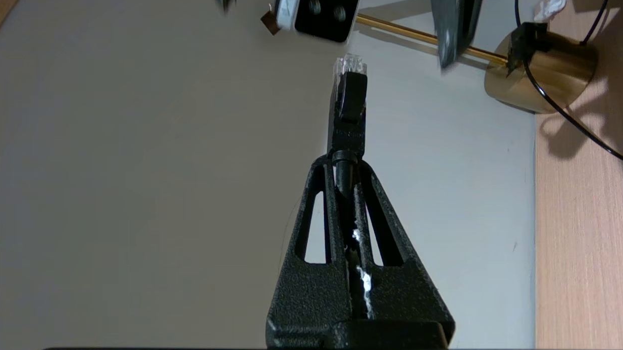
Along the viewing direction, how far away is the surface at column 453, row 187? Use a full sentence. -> The camera is separated from the surface at column 453, row 187 by 537 millimetres.
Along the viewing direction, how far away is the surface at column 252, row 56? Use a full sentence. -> The camera is separated from the surface at column 252, row 56 by 497 millimetres.
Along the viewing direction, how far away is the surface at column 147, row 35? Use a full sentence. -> The camera is separated from the surface at column 147, row 35 by 472 millimetres.
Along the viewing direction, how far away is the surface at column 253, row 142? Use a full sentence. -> The camera is separated from the surface at column 253, row 142 by 460 millimetres.
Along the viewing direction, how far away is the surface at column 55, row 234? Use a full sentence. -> The camera is separated from the surface at column 55, row 234 by 389 millimetres.
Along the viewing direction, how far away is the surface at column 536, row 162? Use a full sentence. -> The camera is separated from the surface at column 536, row 162 by 595 millimetres.
